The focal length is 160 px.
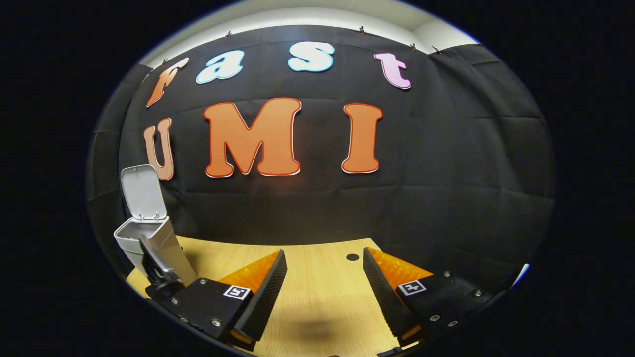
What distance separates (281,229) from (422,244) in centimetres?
70.8

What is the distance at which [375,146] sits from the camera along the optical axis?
0.556 m

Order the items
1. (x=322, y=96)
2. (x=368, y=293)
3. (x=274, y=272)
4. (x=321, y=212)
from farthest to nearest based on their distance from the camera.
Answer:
(x=321, y=212)
(x=322, y=96)
(x=368, y=293)
(x=274, y=272)

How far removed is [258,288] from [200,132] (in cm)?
61.2

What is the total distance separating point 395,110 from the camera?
0.529 m

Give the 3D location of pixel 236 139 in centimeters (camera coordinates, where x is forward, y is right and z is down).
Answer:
(46.8, -27.5, -16.9)

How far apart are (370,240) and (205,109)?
0.944 meters

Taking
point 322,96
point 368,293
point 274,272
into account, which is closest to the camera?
point 274,272

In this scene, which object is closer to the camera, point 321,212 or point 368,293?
point 368,293

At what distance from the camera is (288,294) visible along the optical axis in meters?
0.360

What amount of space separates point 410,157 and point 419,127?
0.172 meters

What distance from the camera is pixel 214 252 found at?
524 mm

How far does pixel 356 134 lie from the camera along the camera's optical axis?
1.740 feet

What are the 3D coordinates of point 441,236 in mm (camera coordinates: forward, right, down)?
(578, 628, 304)

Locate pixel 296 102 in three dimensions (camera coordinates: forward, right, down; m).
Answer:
(0.468, -0.072, -0.309)

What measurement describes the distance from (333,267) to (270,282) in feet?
1.648

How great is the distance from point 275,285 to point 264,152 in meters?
0.474

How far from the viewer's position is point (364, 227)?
655mm

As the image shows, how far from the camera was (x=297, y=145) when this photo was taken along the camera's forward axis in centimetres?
51.1

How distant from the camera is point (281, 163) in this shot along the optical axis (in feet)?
1.701

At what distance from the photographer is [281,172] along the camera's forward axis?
0.528 metres

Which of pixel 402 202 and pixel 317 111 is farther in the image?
pixel 402 202

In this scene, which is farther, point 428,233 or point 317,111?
point 428,233
